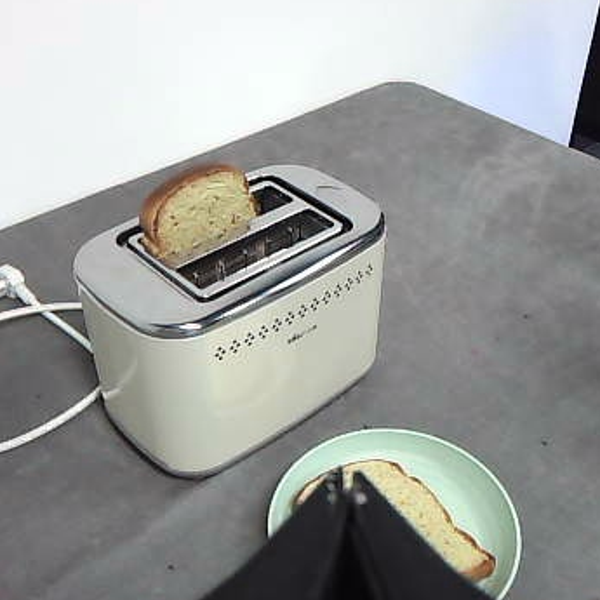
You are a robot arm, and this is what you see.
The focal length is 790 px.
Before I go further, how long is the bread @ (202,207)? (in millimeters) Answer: about 95 mm
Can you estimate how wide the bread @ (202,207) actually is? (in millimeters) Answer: about 59 mm
